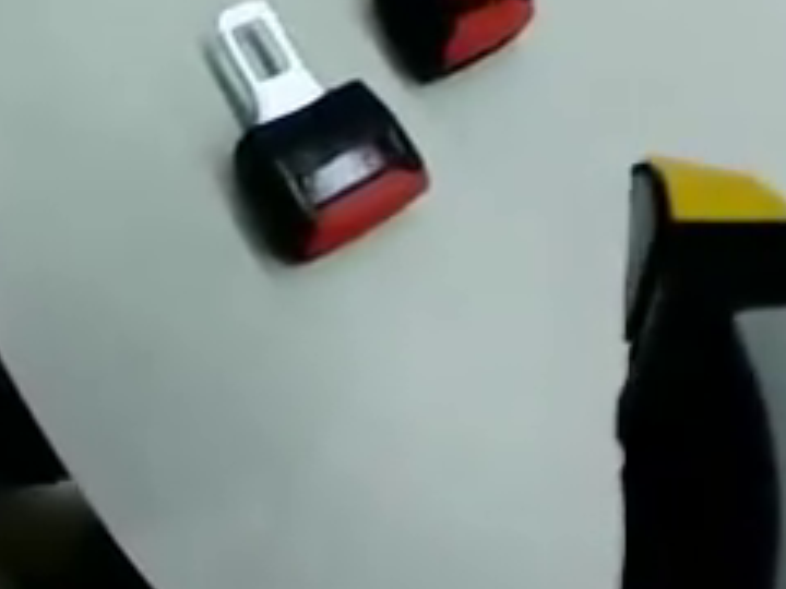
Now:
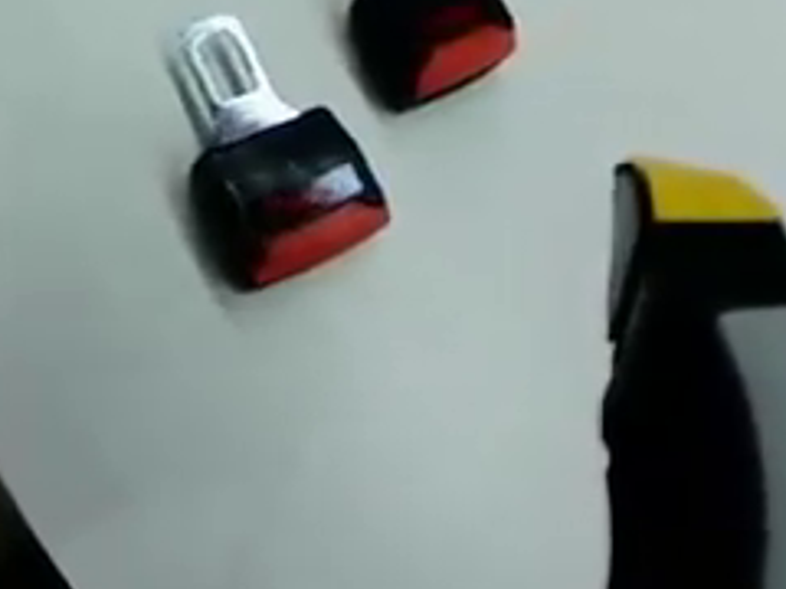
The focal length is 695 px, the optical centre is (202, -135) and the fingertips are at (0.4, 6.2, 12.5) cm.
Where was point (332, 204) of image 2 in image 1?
[373, 172]
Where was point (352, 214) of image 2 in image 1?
[393, 181]
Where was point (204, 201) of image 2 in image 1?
[249, 179]
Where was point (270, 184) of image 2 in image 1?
[313, 158]
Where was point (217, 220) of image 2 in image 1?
[262, 197]
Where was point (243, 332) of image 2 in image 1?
[292, 304]
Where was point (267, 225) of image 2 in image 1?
[313, 197]
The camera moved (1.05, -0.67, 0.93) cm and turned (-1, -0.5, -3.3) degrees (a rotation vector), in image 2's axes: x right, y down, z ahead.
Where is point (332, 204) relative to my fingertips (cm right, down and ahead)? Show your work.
Match in image 1: (373, 172)
Lens distortion: too large to triangulate
Depth: about 18.7 cm
Right of the camera: about 3.9 cm
Down from the camera: about 10.1 cm
Offset = (right, down, depth) - fingertips = (3.9, 10.1, 18.7) - (0.4, 6.2, 12.5) = (3.5, 3.9, 6.2) cm
Would closing now pinch that exact spot? no
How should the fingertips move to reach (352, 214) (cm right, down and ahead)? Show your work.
Match in image 1: (393, 181)
Lens distortion: too large to triangulate
Depth: about 18.7 cm
Right of the camera: about 4.5 cm
Down from the camera: about 10.5 cm
Offset = (right, down, depth) - fingertips = (4.5, 10.5, 18.7) - (0.4, 6.2, 12.5) = (4.1, 4.3, 6.2) cm
Would closing now pinch that exact spot? no
